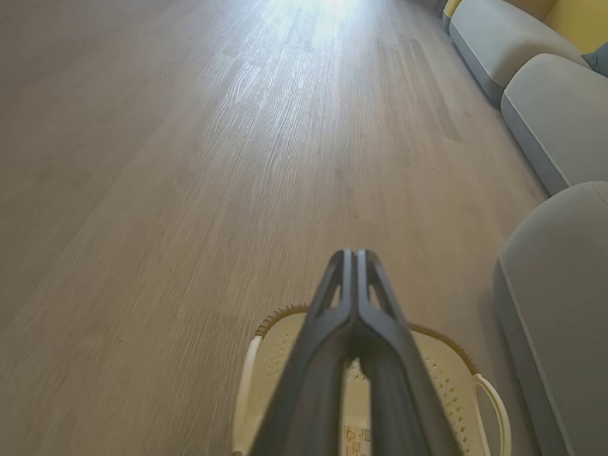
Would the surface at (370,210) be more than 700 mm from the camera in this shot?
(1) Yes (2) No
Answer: 1
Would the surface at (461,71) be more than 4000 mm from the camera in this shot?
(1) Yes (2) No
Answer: 2
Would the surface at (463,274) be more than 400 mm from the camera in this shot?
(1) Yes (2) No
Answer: 1
